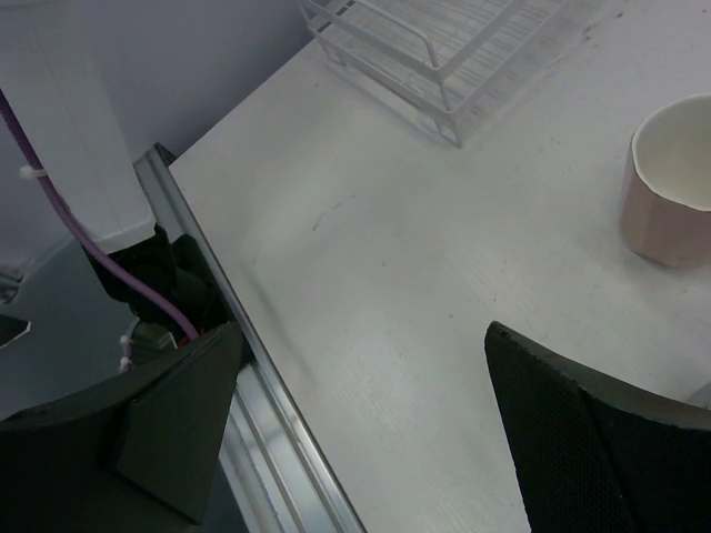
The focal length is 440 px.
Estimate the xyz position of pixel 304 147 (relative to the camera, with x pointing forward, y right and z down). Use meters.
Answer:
(0.534, -0.073, -0.155)

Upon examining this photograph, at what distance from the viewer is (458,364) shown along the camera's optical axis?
14.48 inches

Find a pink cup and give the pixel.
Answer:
[672, 189]

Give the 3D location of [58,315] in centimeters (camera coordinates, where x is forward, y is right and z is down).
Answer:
(58.3, -41.3, 5.7)

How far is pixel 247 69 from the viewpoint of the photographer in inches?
24.85

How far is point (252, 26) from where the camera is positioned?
1.948 feet

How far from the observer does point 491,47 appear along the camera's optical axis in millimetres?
484

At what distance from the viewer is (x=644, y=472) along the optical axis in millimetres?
64

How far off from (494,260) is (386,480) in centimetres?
20.9

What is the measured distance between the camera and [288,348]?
17.17 inches

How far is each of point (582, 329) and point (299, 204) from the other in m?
0.318

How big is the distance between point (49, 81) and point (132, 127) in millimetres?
373

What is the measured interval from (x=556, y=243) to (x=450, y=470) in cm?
20.8

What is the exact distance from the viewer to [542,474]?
0.101 metres

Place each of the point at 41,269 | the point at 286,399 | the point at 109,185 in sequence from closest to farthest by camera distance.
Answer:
the point at 109,185, the point at 286,399, the point at 41,269

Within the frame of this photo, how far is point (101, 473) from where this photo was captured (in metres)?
0.072

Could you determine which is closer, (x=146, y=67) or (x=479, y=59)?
(x=479, y=59)

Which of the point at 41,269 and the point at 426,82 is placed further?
the point at 41,269
